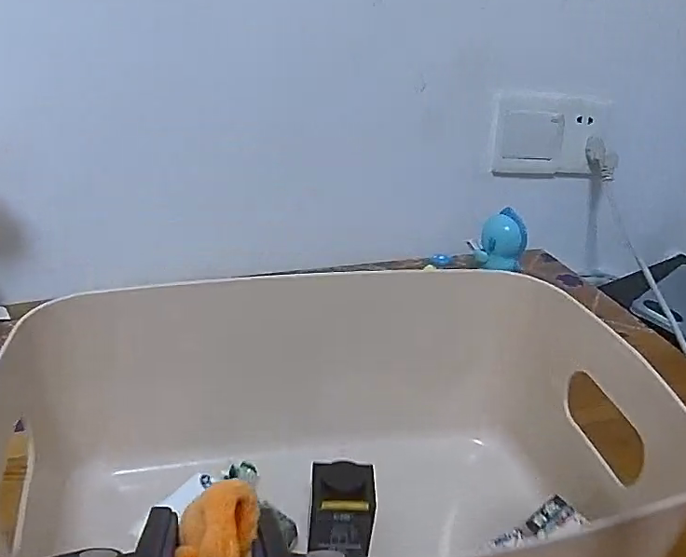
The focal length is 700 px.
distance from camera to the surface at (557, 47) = 0.708 m
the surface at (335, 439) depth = 0.418 m
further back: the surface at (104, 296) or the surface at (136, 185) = the surface at (136, 185)
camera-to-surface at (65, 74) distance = 0.535 m
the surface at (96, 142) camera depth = 0.568 m
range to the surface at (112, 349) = 0.356 m
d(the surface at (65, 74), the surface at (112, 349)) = 0.297 m
